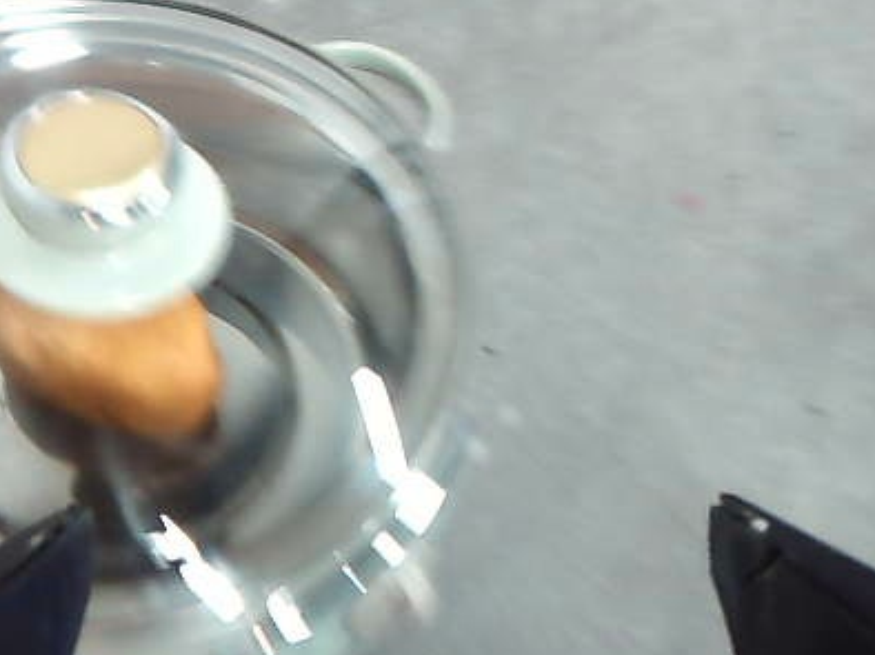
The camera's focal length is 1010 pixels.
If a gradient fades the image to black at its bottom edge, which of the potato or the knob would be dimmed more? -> the potato
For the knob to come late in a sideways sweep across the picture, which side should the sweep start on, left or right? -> right
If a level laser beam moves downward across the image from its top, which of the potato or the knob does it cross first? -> the knob
